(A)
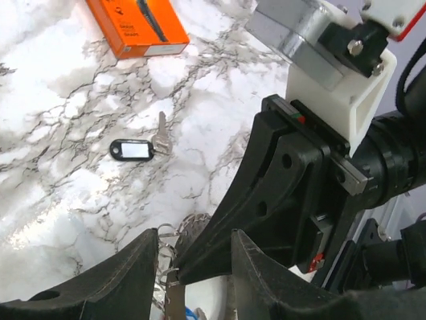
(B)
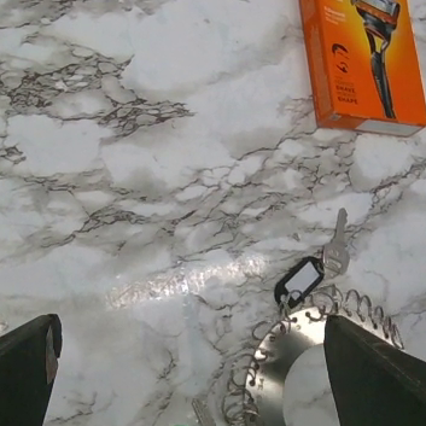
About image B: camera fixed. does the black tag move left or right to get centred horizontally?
Left.
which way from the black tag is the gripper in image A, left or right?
Right.
